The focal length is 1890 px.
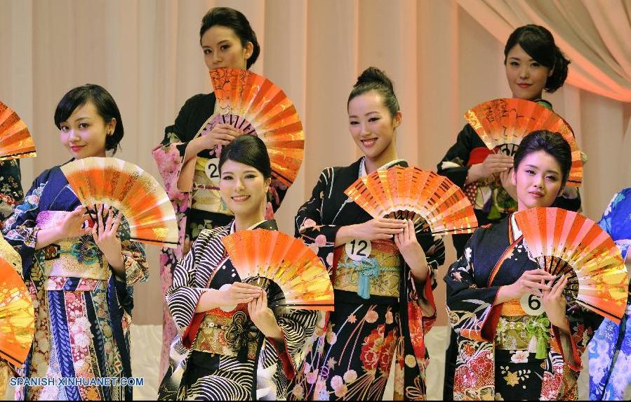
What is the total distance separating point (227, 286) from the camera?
674 centimetres

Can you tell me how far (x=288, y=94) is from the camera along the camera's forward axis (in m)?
11.7

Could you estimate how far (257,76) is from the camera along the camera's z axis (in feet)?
27.8

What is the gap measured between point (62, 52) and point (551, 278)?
5.84m

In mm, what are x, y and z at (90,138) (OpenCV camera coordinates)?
(-964, -266, 8070)

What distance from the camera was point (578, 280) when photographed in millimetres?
6602

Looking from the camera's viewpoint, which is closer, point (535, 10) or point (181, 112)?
point (181, 112)

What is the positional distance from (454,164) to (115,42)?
11.2 ft

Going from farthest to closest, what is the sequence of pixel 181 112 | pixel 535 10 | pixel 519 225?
1. pixel 535 10
2. pixel 181 112
3. pixel 519 225

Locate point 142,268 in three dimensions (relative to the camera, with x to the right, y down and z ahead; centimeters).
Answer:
(-71, 27, 772)

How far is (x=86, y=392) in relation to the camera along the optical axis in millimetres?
7391

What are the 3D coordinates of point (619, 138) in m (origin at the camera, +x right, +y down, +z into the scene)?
(1.88, -0.38, 11.66)

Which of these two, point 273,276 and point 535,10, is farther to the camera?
point 535,10

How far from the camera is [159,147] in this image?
356 inches

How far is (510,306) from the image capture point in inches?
266

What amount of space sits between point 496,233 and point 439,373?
4.07 m

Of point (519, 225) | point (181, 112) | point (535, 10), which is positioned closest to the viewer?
point (519, 225)

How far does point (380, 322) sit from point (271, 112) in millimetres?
1411

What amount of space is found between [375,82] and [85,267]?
153 centimetres

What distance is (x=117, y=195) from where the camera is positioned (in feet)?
24.4

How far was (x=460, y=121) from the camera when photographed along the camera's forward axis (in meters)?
12.2

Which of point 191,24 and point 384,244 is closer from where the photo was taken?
point 384,244

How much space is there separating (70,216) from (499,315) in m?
1.77
